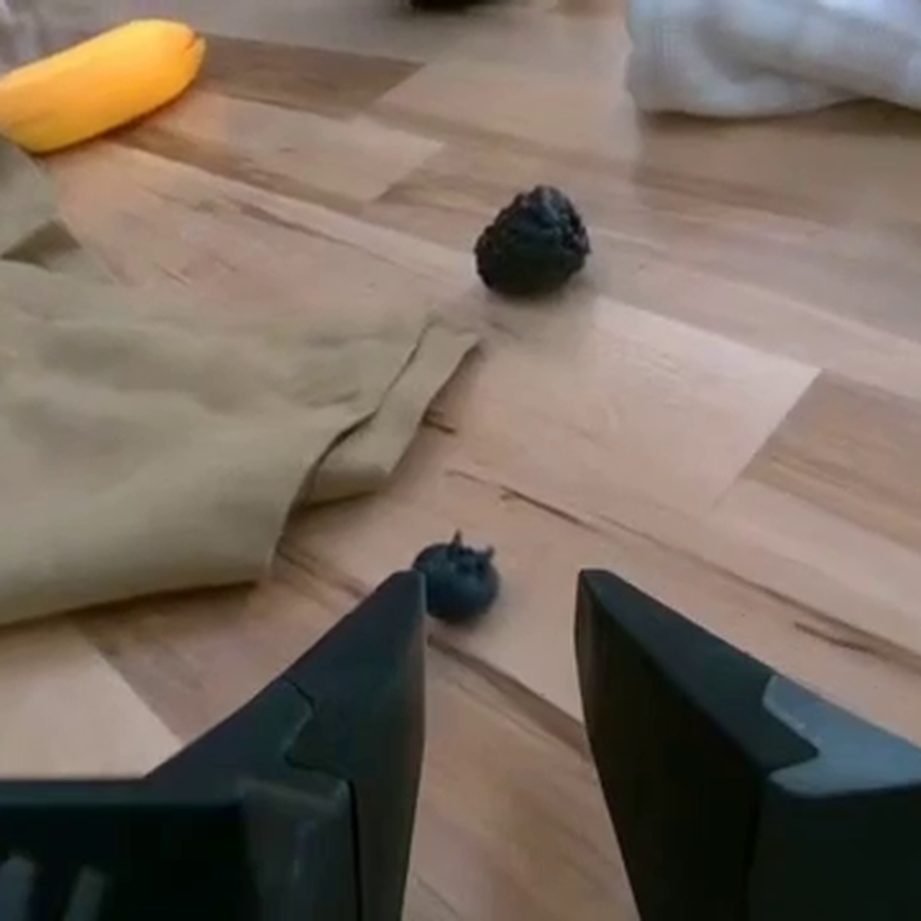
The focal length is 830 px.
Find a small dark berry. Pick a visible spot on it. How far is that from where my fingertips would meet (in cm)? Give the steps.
Where the fingertips would meet: pixel (514, 604), depth ≈ 10.9 cm
Small dark berry: pixel (456, 576), depth ≈ 14.2 cm
Ahead = object depth - fingertip depth = 14.2 - 10.9 = 3.3 cm
Right of the fingertips ≈ -0.7 cm
Down from the fingertips ≈ 0.1 cm
Straight-line distance = sqrt(ahead^2 + right^2 + down^2) = sqrt(3.3^2 + (-0.7)^2 + 0.1^2) = 3.4 cm
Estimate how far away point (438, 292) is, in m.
0.214
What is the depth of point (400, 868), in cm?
8.0
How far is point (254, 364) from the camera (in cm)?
20.3
